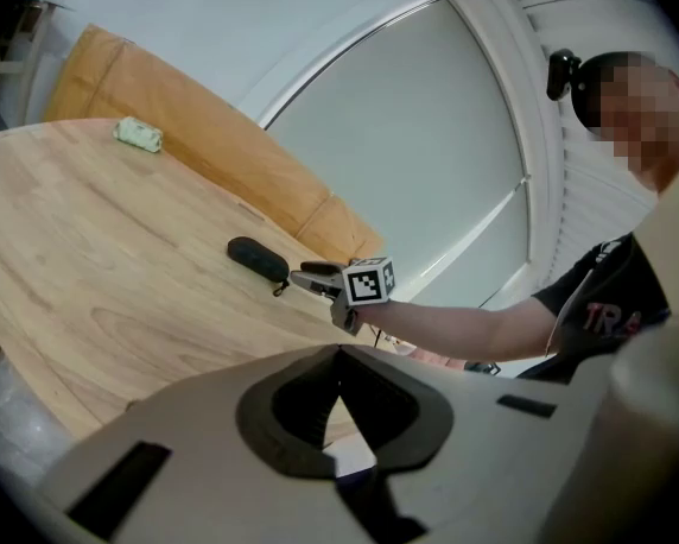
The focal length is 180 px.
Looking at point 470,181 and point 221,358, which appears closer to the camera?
point 221,358

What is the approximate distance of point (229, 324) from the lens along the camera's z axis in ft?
0.888

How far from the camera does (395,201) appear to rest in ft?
3.566

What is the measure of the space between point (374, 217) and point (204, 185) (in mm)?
948

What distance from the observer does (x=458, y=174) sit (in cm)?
106.2

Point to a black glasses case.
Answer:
(255, 259)

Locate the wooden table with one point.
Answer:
[88, 278]

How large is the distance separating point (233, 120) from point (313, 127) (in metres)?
0.398

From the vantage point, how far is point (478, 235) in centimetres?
152.0

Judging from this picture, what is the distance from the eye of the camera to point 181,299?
0.224m

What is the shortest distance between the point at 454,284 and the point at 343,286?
6.703ft

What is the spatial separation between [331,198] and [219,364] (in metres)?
0.711

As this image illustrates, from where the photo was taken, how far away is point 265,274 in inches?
16.31

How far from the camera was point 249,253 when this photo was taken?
37.0 cm

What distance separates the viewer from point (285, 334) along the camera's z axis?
35.7 cm

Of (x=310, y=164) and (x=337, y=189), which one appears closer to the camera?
(x=310, y=164)

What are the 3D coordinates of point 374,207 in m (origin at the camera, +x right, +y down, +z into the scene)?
(0.223, -0.409, 1.076)

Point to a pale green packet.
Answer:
[140,136]

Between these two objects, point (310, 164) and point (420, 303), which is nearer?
point (310, 164)

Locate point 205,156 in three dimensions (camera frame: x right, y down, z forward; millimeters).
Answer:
(-495, -421, 487)
